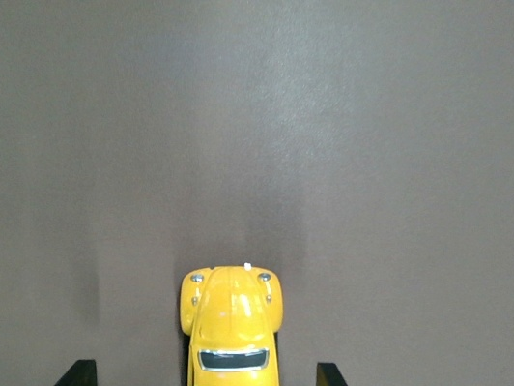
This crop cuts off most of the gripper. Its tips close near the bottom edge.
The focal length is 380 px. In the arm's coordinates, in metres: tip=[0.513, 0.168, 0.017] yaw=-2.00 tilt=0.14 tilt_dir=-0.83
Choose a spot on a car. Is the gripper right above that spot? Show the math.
Car: pixel (232, 377)
Where the gripper would land: (209, 369)
Error right in the picture ≈ 0.009 m
Error up in the picture ≈ 0.002 m
Picture right, in the arm's axes = (cos(yaw), sin(yaw)) = (cos(-2.00), sin(-2.00)) = (-0.416, -0.909)
Picture up, in the arm's axes = (-sin(yaw), cos(yaw)) = (0.909, -0.416)
Move = error right × picture right + error up × picture up = 0.009 × (-0.416, -0.909) + 0.002 × (0.909, -0.416) = (-0.002, -0.009) m
New position = tip + move = (0.513, 0.168) + (-0.002, -0.009) = (0.511, 0.159) m
Distance to move = √((-0.002)² + (-0.009)²) = 0.009 m
Lined up (within 0.02 m)? 0.009 < 0.02, so yes
